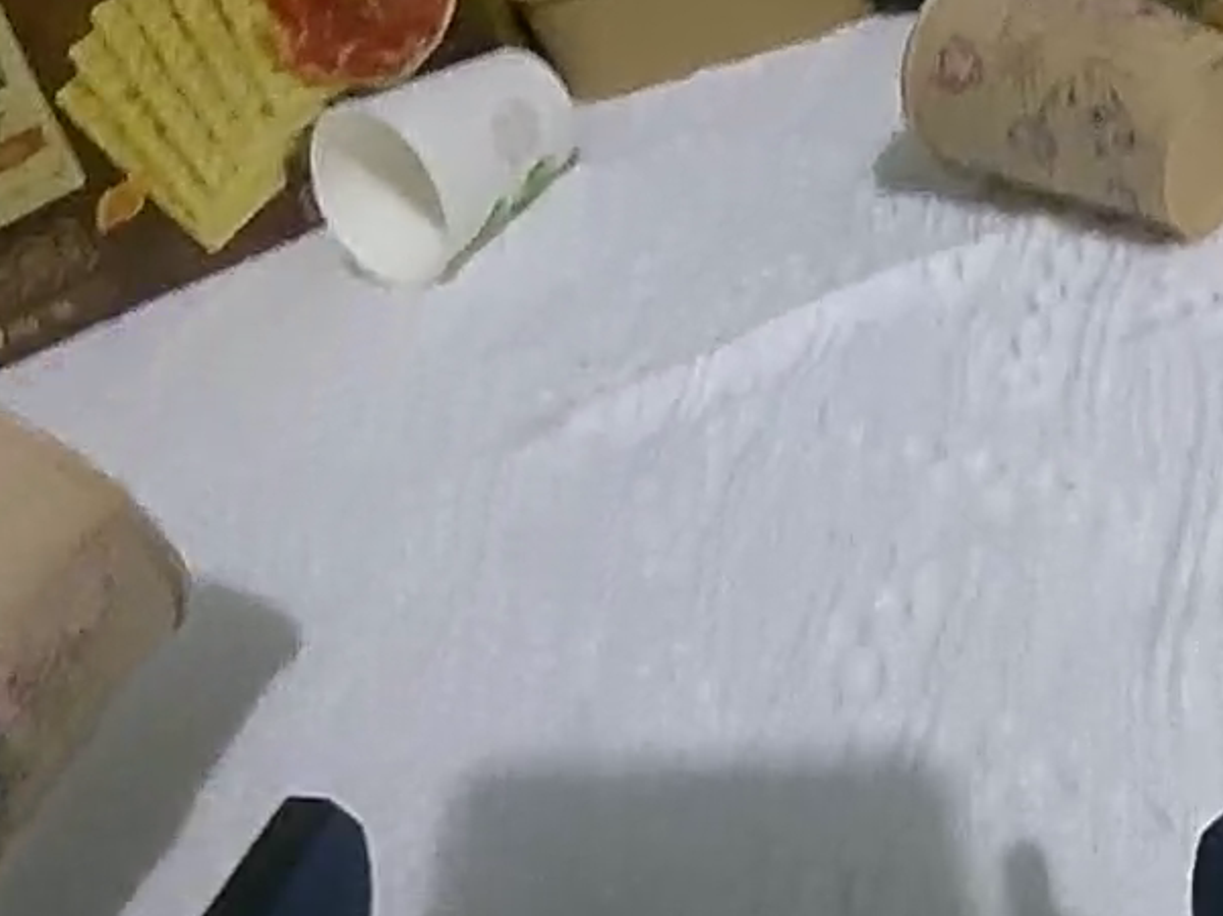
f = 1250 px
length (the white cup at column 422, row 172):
9.9 cm
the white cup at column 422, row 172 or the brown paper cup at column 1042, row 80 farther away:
The white cup
